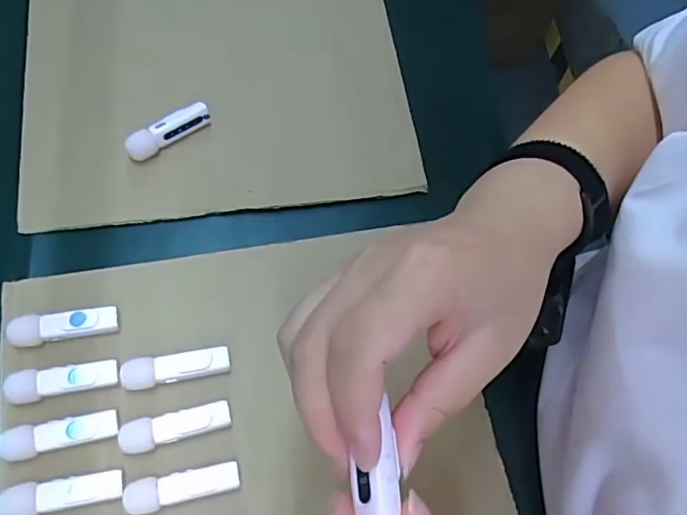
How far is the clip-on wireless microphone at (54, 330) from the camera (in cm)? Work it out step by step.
Opposite edges: (4, 334), (118, 320)
Physical span across the view ≈ 7.2 cm
Span in pixels = √((118 - 4)² + (334 - 320)²) = 115 px
Focal length ≈ 580 px
Depth = focal length · physical span / span in pixels = 580 · 7.2 / 115 = 36.3 cm
